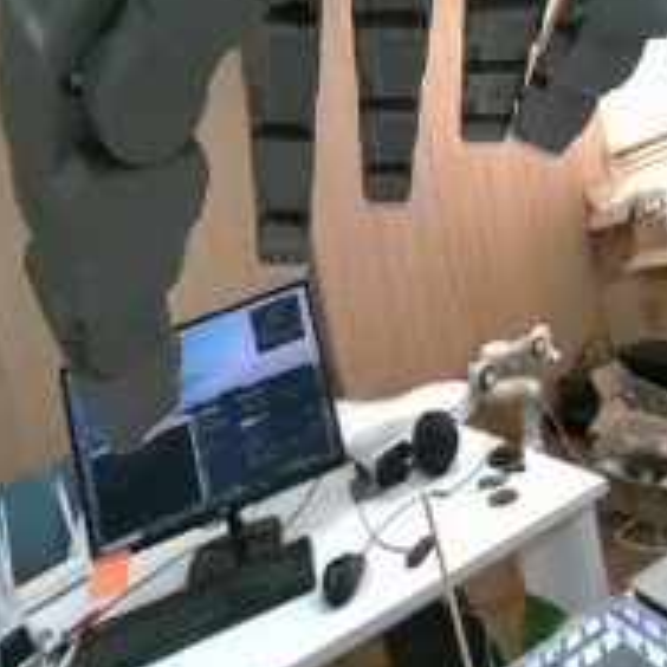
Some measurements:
The 3D distance between the spot at pixel column 580, row 246 and the spot at pixel column 274, row 374 comes to 2.90 metres.
Seen from the camera, the spot at pixel column 658, row 104 lies further off than the spot at pixel column 274, row 374 by about 1.89 metres.
The estimated distance from the spot at pixel column 65, row 427 to the spot at pixel column 658, row 104 is 3.79 metres.
The spot at pixel column 65, row 427 has a depth from the camera of 2.55 metres.
The spot at pixel column 409, row 353 is at a depth of 2.87 metres.
Between the spot at pixel column 317, row 207 and the spot at pixel column 580, row 246, the one that comes first in depth is the spot at pixel column 317, row 207.
The camera's distance to the spot at pixel column 572, row 260 comes out to 3.25 metres.
The spot at pixel column 317, row 207 and the spot at pixel column 409, row 353 are 0.83 metres apart.
